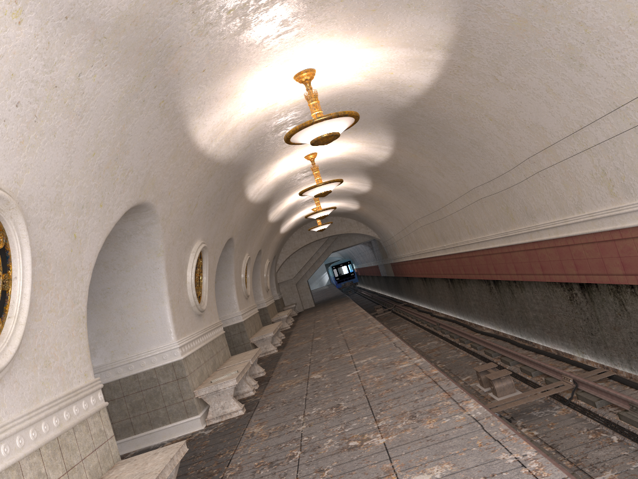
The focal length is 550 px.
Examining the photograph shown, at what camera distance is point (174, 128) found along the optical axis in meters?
5.91

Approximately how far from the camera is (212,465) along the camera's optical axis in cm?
557

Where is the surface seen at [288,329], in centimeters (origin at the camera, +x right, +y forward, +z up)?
(-109, 1947, -315)

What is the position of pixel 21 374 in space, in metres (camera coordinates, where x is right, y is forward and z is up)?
(-2.00, 3.72, -0.91)

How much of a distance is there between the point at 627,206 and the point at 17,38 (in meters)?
5.91

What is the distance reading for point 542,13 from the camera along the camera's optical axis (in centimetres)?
505

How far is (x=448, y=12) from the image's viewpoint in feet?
18.4

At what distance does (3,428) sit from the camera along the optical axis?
3.37 meters

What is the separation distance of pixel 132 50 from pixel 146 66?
1.08 feet

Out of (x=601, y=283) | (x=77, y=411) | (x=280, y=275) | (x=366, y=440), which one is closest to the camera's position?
(x=77, y=411)

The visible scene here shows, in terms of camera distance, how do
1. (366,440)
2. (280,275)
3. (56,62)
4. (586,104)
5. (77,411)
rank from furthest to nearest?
(280,275) → (586,104) → (366,440) → (77,411) → (56,62)

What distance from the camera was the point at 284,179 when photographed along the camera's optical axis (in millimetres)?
13171

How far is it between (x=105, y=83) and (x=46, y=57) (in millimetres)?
789

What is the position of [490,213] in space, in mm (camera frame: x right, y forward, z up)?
(3226, 10383, 486)

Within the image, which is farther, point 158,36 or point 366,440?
point 366,440

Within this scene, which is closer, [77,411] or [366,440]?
[77,411]

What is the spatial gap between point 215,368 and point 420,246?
10.5 metres

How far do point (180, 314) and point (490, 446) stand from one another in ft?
17.4

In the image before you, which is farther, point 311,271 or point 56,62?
point 311,271

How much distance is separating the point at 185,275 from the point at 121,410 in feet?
7.02

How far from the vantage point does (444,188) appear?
39.5 feet

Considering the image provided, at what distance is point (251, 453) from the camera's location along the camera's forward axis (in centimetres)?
557

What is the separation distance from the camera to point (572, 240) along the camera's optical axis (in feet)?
25.0
